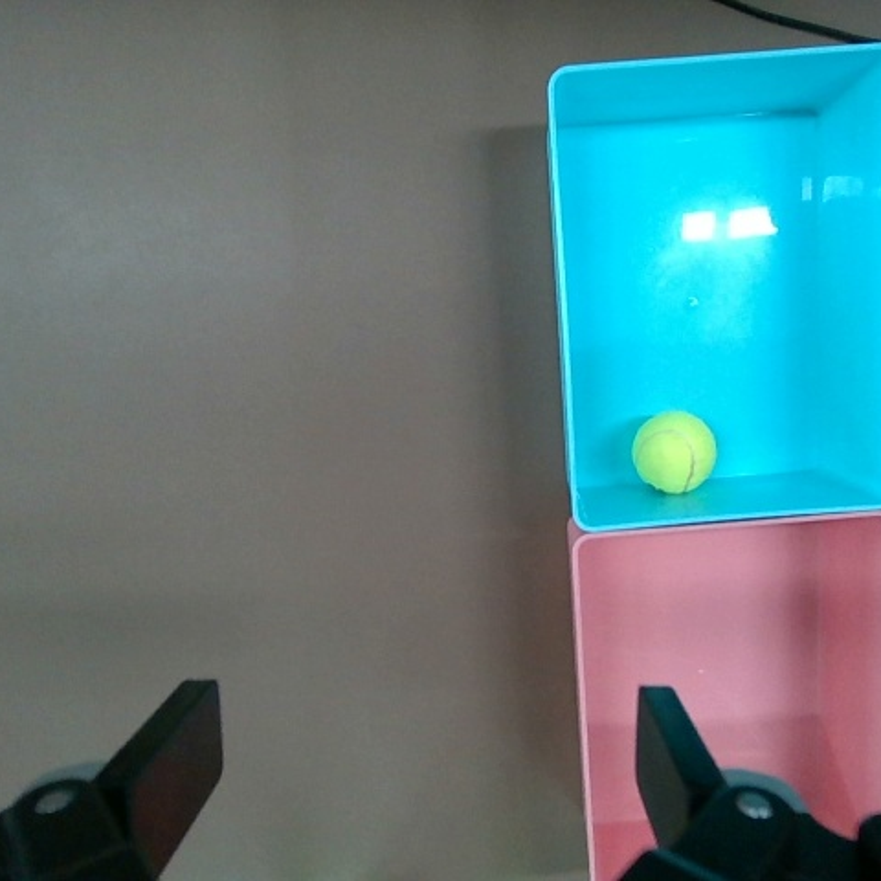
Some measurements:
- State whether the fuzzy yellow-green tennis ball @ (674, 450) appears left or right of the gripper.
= right
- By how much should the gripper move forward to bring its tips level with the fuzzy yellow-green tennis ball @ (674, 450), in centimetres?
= 38.9
